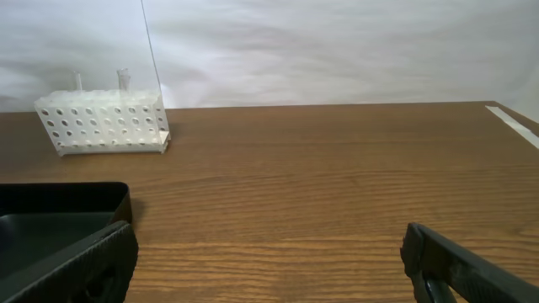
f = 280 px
Which way is the translucent white rack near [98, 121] from the gripper, left or right? Reply in plain English. The lateral correction needed for the translucent white rack is to the left.
gripper pushed 23 in where it points... still short of the translucent white rack? Answer yes or no. no
